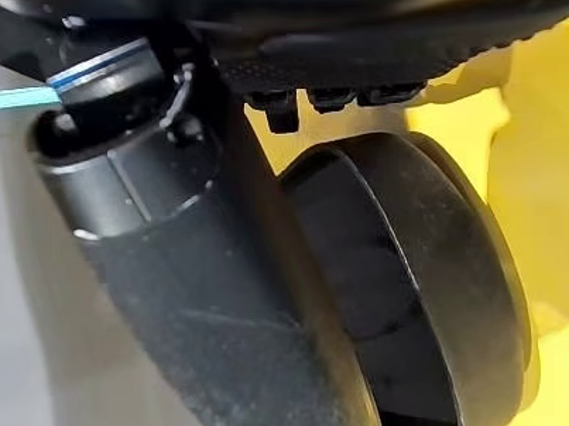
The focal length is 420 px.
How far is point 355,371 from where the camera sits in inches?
3.10

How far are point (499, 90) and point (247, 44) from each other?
0.12m

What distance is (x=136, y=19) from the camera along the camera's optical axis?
5.3 cm

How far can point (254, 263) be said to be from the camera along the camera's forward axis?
6.4 centimetres

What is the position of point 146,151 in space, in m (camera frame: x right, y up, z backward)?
(-0.018, 0.008, -0.055)

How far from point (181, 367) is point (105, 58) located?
0.05 metres

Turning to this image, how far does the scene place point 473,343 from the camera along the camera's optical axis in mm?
151

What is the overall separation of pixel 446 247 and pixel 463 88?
6.2 cm

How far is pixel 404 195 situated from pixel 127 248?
4.82 inches

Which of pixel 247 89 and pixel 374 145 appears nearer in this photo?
pixel 247 89

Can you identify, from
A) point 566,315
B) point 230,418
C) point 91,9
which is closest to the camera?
point 91,9

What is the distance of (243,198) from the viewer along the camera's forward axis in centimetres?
6.2

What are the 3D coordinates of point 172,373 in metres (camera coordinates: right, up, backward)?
(-0.018, -0.026, -0.069)

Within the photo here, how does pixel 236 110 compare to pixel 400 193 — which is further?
pixel 400 193

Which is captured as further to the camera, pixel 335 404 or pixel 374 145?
pixel 374 145

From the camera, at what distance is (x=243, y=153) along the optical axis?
0.06 m

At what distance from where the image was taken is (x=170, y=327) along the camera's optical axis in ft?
0.21

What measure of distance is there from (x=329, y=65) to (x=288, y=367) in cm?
4.9

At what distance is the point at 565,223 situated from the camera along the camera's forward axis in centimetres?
13.9

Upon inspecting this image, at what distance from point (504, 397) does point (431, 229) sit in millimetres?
67

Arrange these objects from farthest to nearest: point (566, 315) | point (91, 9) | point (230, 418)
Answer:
point (566, 315), point (230, 418), point (91, 9)

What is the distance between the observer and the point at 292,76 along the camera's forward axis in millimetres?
72

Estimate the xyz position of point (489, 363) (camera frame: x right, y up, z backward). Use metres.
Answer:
(0.073, -0.054, -0.153)
